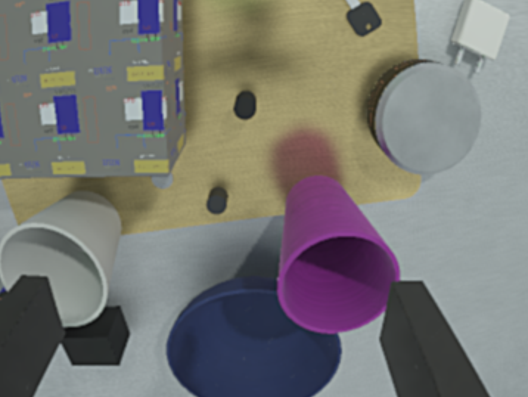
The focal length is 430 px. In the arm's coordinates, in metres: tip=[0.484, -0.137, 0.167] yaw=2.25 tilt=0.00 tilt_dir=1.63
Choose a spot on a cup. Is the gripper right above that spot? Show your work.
Cup: pixel (332, 267)
Going straight down, the gripper lands at: (242, 114)
Gap right in the picture ≈ 0.068 m
Gap up in the picture ≈ -0.110 m
Picture right, in the arm's axes = (cos(yaw), sin(yaw)) = (cos(2.25), sin(2.25)) = (-0.628, 0.778)
Picture up, in the arm's axes = (-sin(yaw), cos(yaw)) = (-0.778, -0.628)
Move = gap right × picture right + gap up × picture up = 0.068 × (-0.628, 0.778) + (-0.110) × (-0.778, -0.628) = (0.043, 0.122) m
New position = tip + move = (0.484, -0.137) + (0.043, 0.122) = (0.527, -0.015) m
Distance to move = √(0.043² + 0.122²) = 0.129 m
Lined up (within 0.02 m)? 0.129 ≥ 0.02, so no
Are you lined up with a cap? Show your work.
Cap: pixel (245, 105)
Going straight down, the gripper lands at: (242, 114)
Gap right in the picture ≈ 0.002 m
Gap up in the picture ≈ 0.006 m
Picture right, in the arm's axes = (cos(yaw), sin(yaw)) = (cos(2.25), sin(2.25)) = (-0.628, 0.778)
Picture up, in the arm's axes = (-sin(yaw), cos(yaw)) = (-0.778, -0.628)
Move = gap right × picture right + gap up × picture up = 0.002 × (-0.628, 0.778) + 0.006 × (-0.778, -0.628) = (-0.006, -0.002) m
New position = tip + move = (0.484, -0.137) + (-0.006, -0.002) = (0.478, -0.139) m
Distance to move = √((-0.006)² + (-0.002)²) = 0.006 m
Lined up (within 0.02 m)? 0.006 < 0.02, so yes
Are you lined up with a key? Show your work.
Key: pixel (359, 11)
Going straight down, the gripper lands at: (242, 114)
Gap right in the picture ≈ 0.083 m
Gap up in the picture ≈ 0.074 m
Picture right, in the arm's axes = (cos(yaw), sin(yaw)) = (cos(2.25), sin(2.25)) = (-0.628, 0.778)
Picture up, in the arm's axes = (-sin(yaw), cos(yaw)) = (-0.778, -0.628)
Move = gap right × picture right + gap up × picture up = 0.083 × (-0.628, 0.778) + 0.074 × (-0.778, -0.628) = (-0.110, 0.018) m
New position = tip + move = (0.484, -0.137) + (-0.110, 0.018) = (0.374, -0.119) m
Distance to move = √((-0.110)² + 0.018²) = 0.111 m
Lined up (within 0.02 m)? 0.111 ≥ 0.02, so no
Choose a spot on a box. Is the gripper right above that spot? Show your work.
Box: pixel (58, 73)
Going straight down, the gripper lands at: (242, 114)
Gap right in the picture ≈ -0.111 m
Gap up in the picture ≈ 0.039 m
Picture right, in the arm's axes = (cos(yaw), sin(yaw)) = (cos(2.25), sin(2.25)) = (-0.628, 0.778)
Picture up, in the arm's axes = (-sin(yaw), cos(yaw)) = (-0.778, -0.628)
Move = gap right × picture right + gap up × picture up = -0.111 × (-0.628, 0.778) + 0.039 × (-0.778, -0.628) = (0.039, -0.111) m
New position = tip + move = (0.484, -0.137) + (0.039, -0.111) = (0.523, -0.248) m
Distance to move = √(0.039² + (-0.111)²) = 0.118 m
Lined up (within 0.02 m)? 0.118 ≥ 0.02, so no
